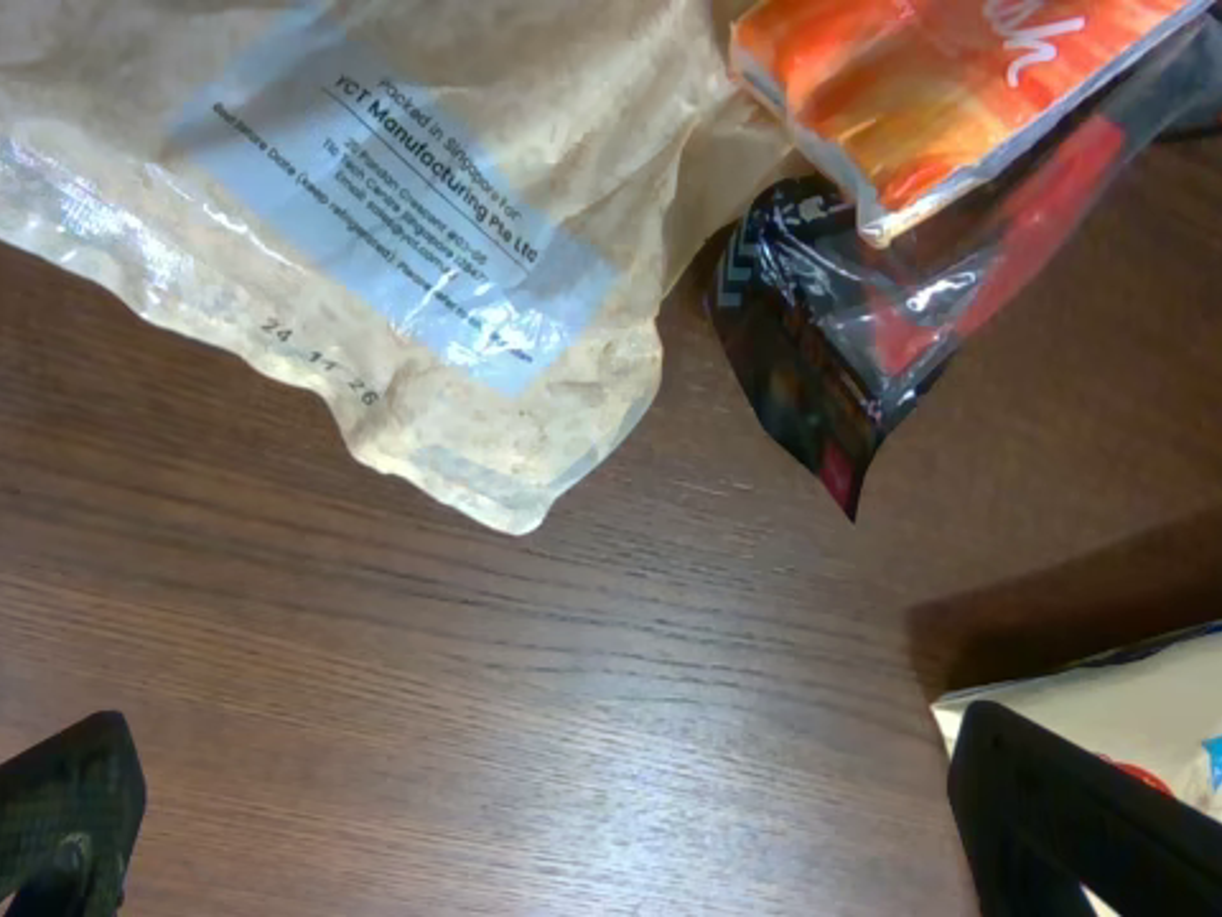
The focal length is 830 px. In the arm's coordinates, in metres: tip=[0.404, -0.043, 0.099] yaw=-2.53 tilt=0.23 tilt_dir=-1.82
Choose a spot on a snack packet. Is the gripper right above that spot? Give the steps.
Snack packet: at (360, 182)
Going straight down, the gripper lands at: (475, 486)
Gap right in the picture ≈ -0.020 m
Gap up in the picture ≈ 0.063 m
Picture right, in the arm's axes = (cos(yaw), sin(yaw)) = (cos(-2.53), sin(-2.53)) = (-0.819, -0.574)
Picture up, in the arm's axes = (-sin(yaw), cos(yaw)) = (0.574, -0.819)
Move = gap right × picture right + gap up × picture up = -0.020 × (-0.819, -0.574) + 0.063 × (0.574, -0.819) = (0.053, -0.040) m
Goal = tip + move = (0.404, -0.043) + (0.053, -0.040) = (0.457, -0.083) m
Length of the move = √(0.053² + (-0.040)²) = 0.066 m
Lined up (within 0.02 m)? 0.066 ≥ 0.02, so no
